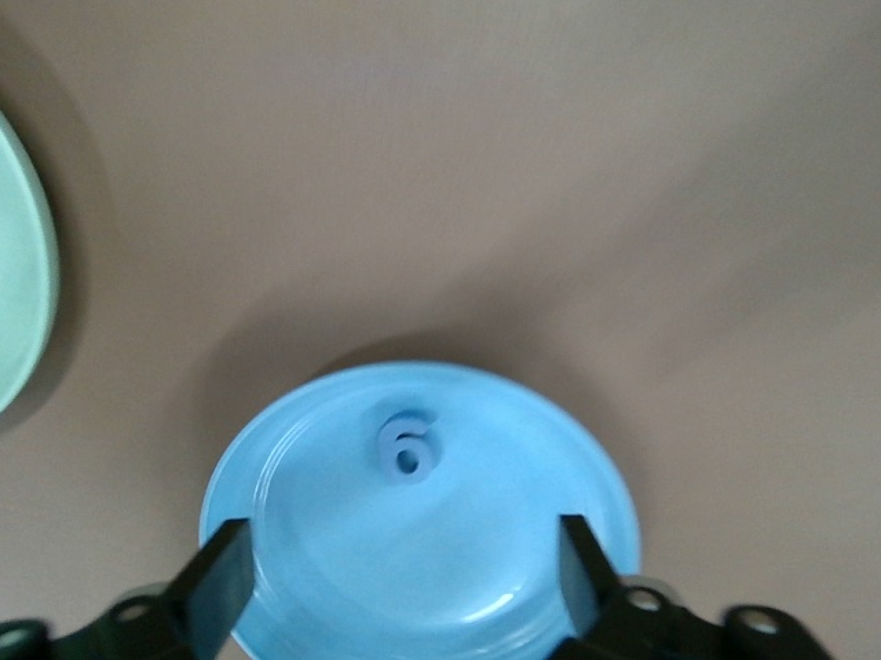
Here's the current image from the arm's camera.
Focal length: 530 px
the green plate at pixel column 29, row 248 left or right of hand ... Left.
the green plate ahead of fingertips along the gripper's axis ... 6 cm.
the green plate up/down offset (gripper frame) ... 9 cm up.
